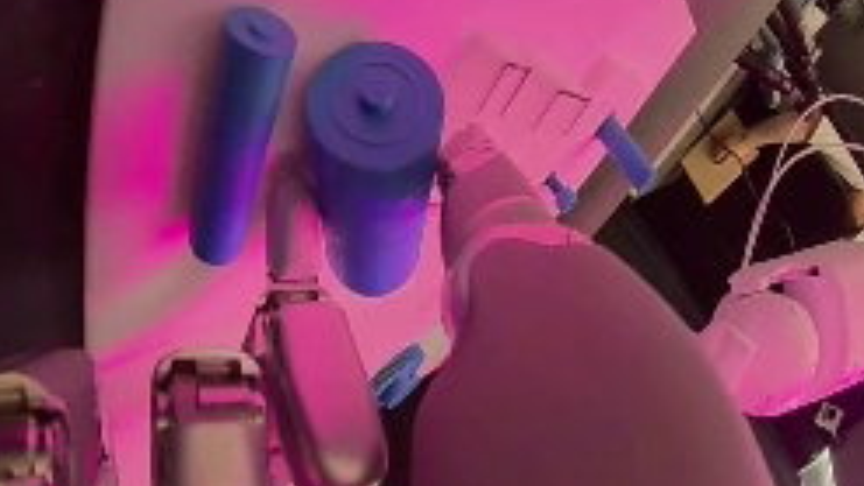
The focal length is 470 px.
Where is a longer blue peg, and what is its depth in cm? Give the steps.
Location: (239, 134)
Opposite edges: (212, 264), (265, 8)
Span in pixels = √((265 - 212)² + (264 - 8)²) = 261 px
True span ≈ 5.0 cm
Distance from the camera = focal length · true span / span in pixels = 470 · 5.0 / 261 = 9.0 cm
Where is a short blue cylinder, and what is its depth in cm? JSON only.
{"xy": [376, 166], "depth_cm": 11.1}
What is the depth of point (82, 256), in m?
0.10
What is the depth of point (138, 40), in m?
0.07
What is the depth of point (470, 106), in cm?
15.0
